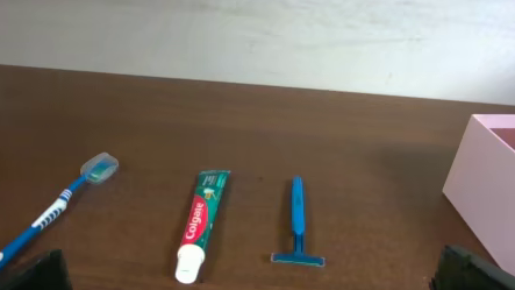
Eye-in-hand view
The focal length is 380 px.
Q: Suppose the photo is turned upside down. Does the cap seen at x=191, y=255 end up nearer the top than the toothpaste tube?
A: yes
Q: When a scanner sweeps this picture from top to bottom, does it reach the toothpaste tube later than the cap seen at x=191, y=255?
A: no
